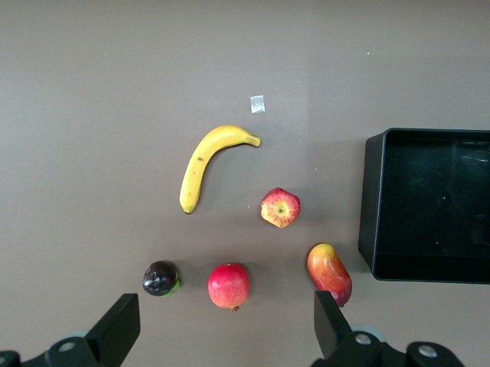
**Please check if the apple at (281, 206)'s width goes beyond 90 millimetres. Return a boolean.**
false

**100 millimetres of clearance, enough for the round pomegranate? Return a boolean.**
true

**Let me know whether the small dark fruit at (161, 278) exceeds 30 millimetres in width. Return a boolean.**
true

